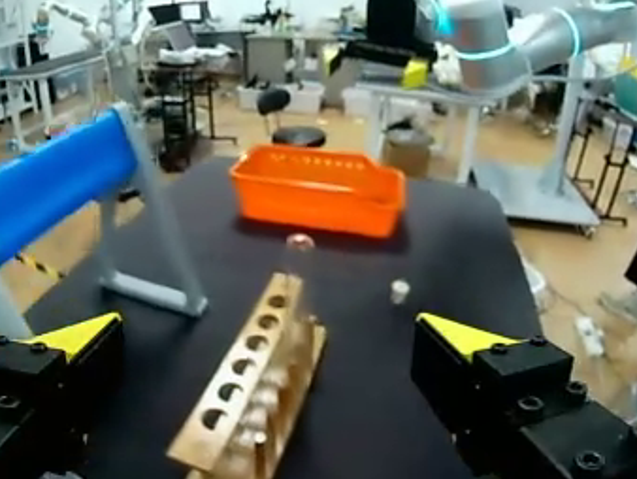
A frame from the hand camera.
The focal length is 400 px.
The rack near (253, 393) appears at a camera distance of 0.32 meters.
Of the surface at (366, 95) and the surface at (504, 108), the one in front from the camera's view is the surface at (366, 95).
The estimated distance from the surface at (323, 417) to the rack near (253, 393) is 0.11 meters.
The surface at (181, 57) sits 2.15 meters from the camera.
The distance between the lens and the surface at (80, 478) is 0.28 meters.
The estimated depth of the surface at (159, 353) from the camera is 0.44 meters.
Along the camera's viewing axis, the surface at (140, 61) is 2.66 meters out.
